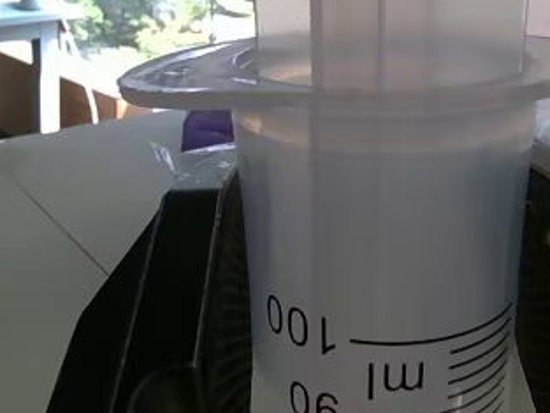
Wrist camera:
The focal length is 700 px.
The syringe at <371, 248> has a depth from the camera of 0.075 m.
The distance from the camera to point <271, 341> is 0.086 m.
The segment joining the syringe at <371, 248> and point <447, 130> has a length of 0.015 m.
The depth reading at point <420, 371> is 0.081 m.
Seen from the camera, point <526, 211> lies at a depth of 0.083 m.
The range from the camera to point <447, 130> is 0.071 m.
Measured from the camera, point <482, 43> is 0.072 m away.
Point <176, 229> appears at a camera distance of 0.076 m.
